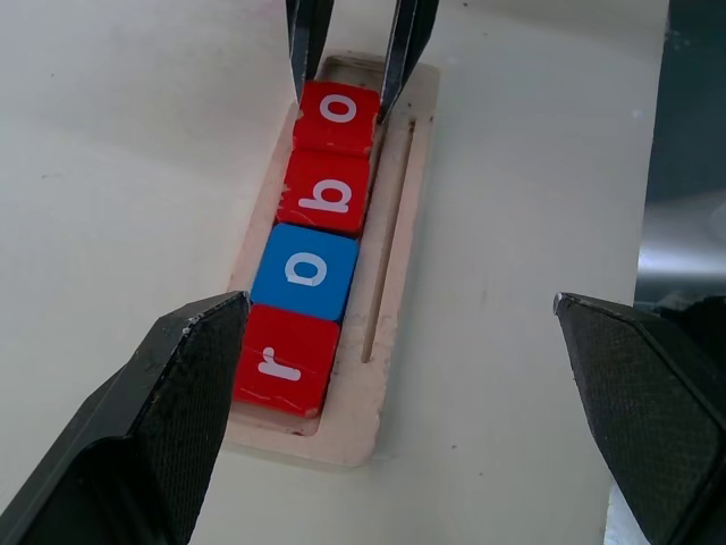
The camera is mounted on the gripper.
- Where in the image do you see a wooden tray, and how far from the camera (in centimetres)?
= (386, 342), 14.8 centimeters
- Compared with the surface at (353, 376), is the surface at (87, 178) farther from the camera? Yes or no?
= Yes
